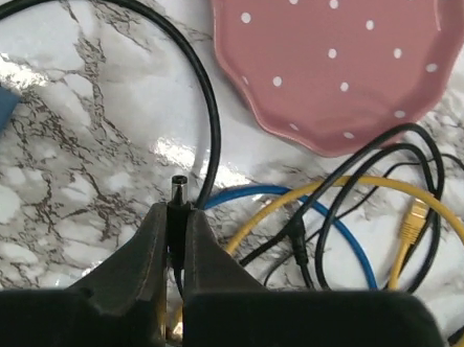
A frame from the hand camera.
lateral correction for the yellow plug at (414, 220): Right.
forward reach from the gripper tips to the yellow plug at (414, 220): 3.6 inches.
